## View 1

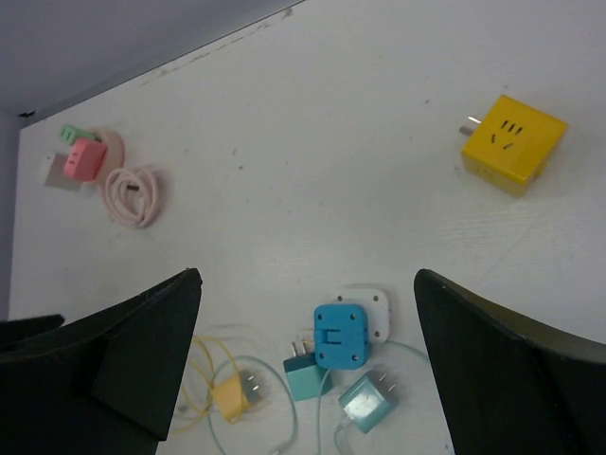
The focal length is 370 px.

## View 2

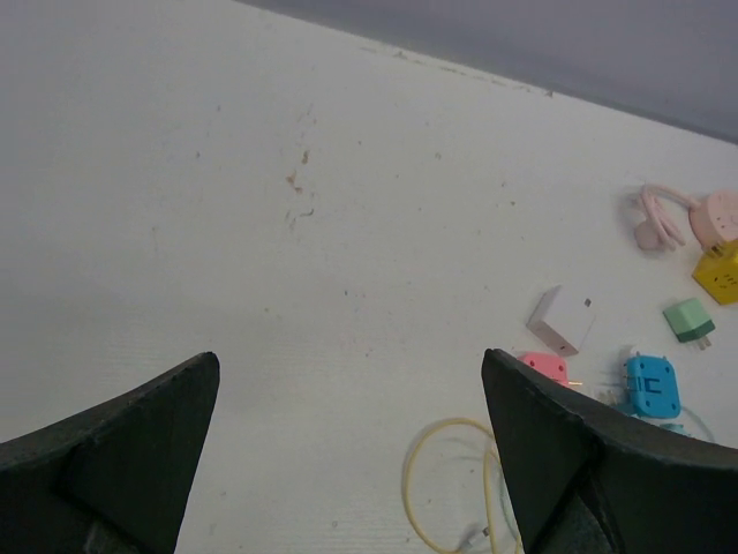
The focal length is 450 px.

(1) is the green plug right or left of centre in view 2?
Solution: right
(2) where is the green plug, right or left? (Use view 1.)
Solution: left
